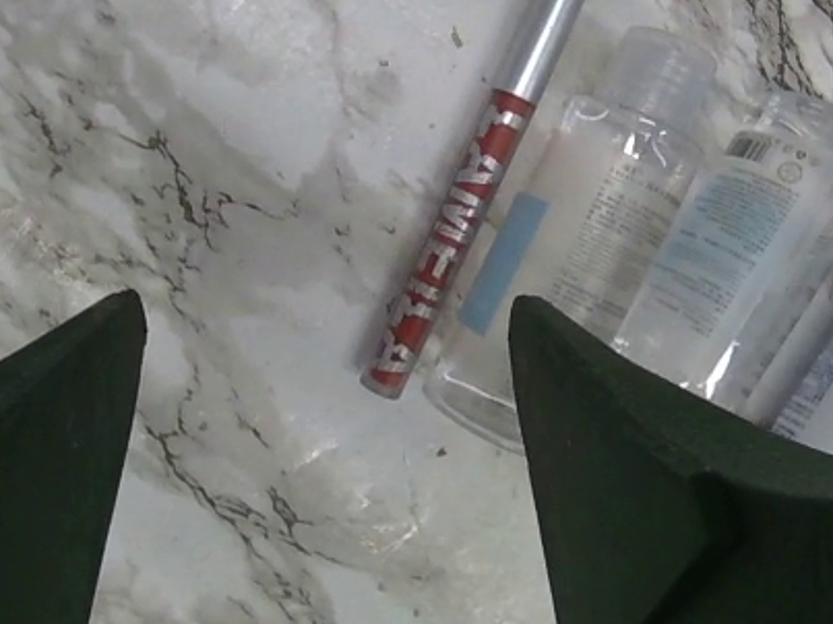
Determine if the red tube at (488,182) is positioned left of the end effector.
no
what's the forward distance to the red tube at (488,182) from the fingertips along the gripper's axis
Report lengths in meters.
0.072
